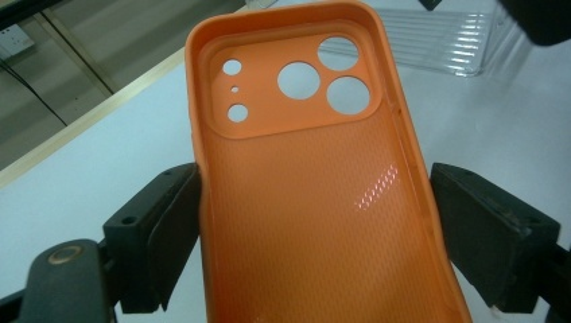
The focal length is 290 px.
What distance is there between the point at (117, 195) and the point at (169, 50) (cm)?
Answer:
144.1 cm
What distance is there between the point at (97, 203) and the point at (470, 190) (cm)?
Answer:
28.0 cm
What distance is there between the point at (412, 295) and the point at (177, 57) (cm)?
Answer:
46.9 cm
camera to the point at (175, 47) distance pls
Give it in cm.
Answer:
It's 150.4 cm away.
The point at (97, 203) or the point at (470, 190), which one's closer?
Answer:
The point at (470, 190), it seems.
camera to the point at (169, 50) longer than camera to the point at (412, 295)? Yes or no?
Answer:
Yes
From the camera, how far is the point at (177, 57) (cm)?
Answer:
45.4 cm.
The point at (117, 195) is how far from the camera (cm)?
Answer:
25.3 cm, roughly.
